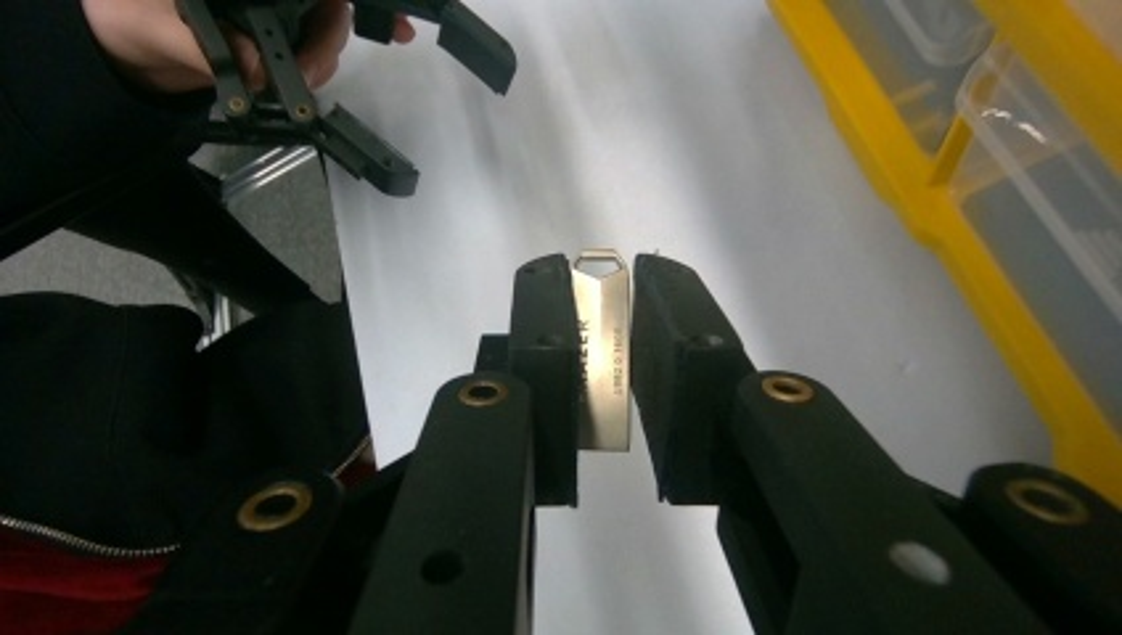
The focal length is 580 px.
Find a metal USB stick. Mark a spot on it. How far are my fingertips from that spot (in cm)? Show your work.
Where the fingertips would meet: pixel (605, 361), depth ≈ 11.2 cm
Metal USB stick: pixel (602, 358), depth ≈ 9.7 cm
Forward = object depth − fingertip depth = 9.7 − 11.2 = -1.5 cm
Right of the fingertips ≈ -0.2 cm
Down from the fingertips ≈ -0.2 cm
Total distance = √(forward² + right² + down²) = √((-1.5)² + (-0.2)² + (-0.2)²) = 1.5 cm
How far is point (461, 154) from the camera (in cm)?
33.7
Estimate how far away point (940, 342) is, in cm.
22.3
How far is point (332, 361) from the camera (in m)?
0.362
